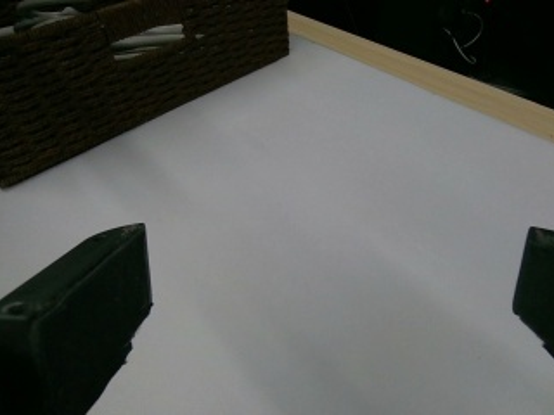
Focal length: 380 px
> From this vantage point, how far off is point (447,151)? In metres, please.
0.362m
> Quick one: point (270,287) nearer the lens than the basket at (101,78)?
Yes
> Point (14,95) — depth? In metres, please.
0.334m
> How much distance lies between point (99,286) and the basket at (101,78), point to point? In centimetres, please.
36.2cm
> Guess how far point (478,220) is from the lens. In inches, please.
11.9in
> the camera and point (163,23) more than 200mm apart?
Yes
